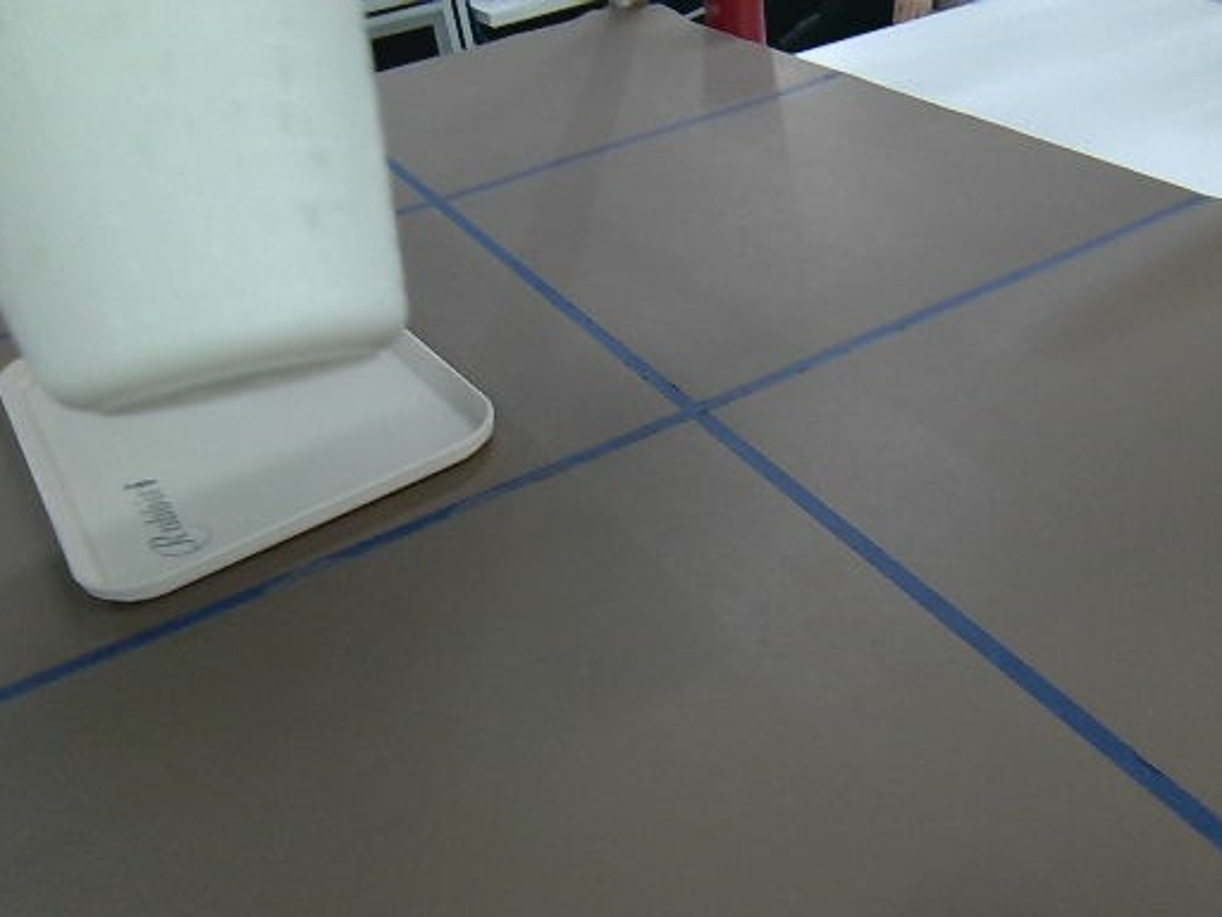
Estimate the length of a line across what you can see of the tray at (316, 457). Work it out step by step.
True size ≈ 24.1 cm
Opposite edges: (33, 483), (476, 453)
Apparent size = √((476 − 33)² + (483 − 453)²) = 444 px
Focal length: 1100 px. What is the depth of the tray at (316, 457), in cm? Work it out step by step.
Distance from the camera = focal length × true size ÷ apparent size = 1100 × 24.1 ÷ 444 = 59.7 cm
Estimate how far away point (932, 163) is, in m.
0.823
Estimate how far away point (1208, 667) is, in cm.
41.7
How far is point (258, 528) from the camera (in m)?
0.551
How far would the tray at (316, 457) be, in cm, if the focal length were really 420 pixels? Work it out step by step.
Distance from the camera = focal length × true size ÷ apparent size = 420 × 24.1 ÷ 444 = 22.8 cm
